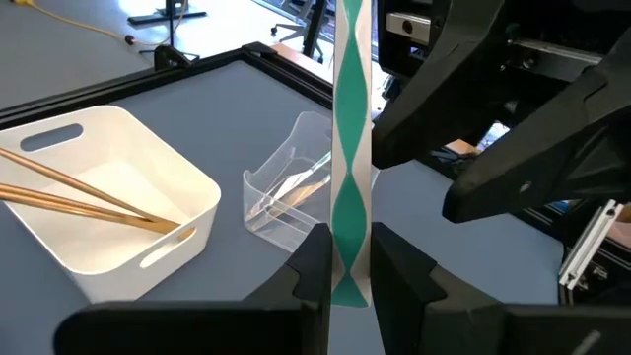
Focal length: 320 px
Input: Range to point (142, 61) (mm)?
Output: About 2187 mm from the camera.
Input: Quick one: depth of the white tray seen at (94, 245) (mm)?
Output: Approximately 325 mm.
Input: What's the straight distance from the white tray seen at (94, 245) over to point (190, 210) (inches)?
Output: Around 3.9 in.
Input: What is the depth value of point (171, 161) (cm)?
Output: It's about 35.0 cm away.
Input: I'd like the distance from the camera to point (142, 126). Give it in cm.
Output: Around 35.4 cm.
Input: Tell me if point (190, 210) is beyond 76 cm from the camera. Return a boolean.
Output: False
